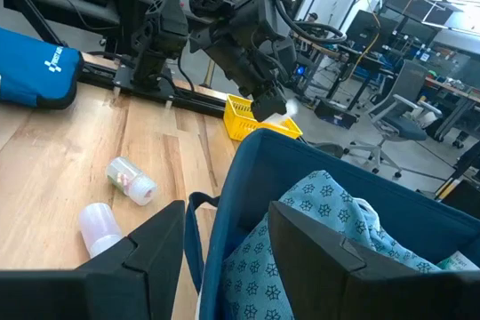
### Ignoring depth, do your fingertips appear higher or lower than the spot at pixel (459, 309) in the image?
higher

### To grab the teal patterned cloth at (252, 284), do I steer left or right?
right

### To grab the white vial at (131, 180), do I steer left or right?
left

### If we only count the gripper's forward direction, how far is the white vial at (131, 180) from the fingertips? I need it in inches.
8.4 inches

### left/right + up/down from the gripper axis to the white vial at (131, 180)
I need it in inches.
left by 3.9 inches and down by 3.3 inches

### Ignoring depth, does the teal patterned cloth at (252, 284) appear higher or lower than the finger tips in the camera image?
lower

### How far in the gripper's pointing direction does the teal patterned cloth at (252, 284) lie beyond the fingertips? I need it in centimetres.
8.7 centimetres

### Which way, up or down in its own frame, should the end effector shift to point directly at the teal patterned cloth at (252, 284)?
down

